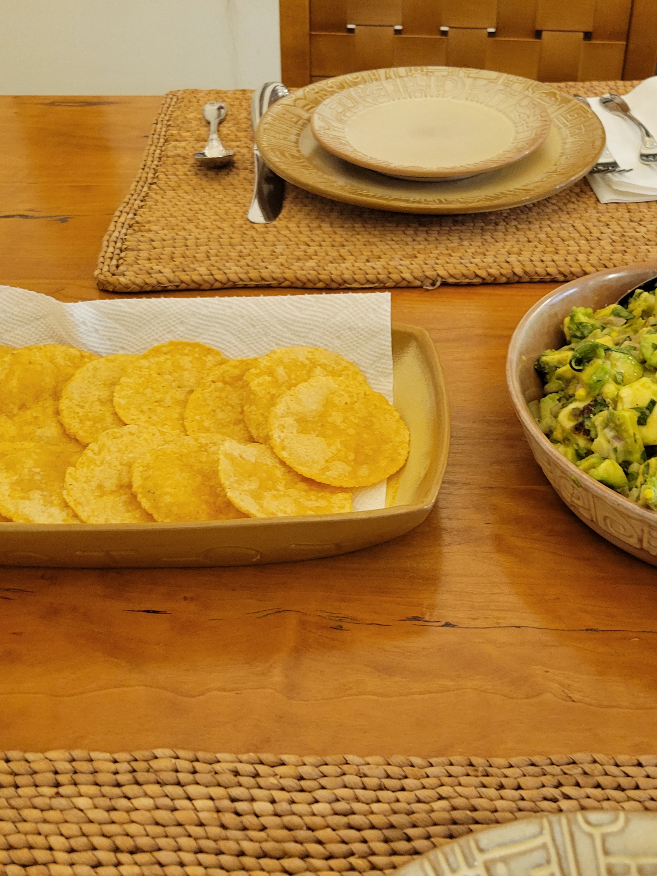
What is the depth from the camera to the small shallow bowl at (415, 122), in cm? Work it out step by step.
Edge pixels: (310, 122), (550, 122)
Real size across the view ≈ 19.7 cm
Size in pixels = 550 - 310 = 240 px
Focal length ≈ 920 px
Distance = focal length * real size / size in pixels = 920 * 19.7 / 240 = 75.5 cm
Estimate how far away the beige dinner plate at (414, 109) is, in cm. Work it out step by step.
Edge pixels: (255, 139), (605, 139)
Real size across the view ≈ 27.7 cm
Size in pixels = 605 - 255 = 350 px
Distance = focal length * real size / size in pixels = 920 * 27.7 / 350 = 72.8 cm
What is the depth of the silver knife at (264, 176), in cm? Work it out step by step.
Edge pixels: (270, 81), (265, 222)
Real size across the view ≈ 11.3 cm
Size in pixels = sqrt((270 - 265)^2 + (222 - 81)^2) = 141 px
Distance = focal length * real size / size in pixels = 920 * 11.3 / 141 = 73.7 cm
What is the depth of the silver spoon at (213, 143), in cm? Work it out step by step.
Edge pixels: (213, 101), (213, 168)
Real size across the view ≈ 5.5 cm
Size in pixels = 168 - 101 = 67 px
Distance = focal length * real size / size in pixels = 920 * 5.5 / 67 = 75.5 cm
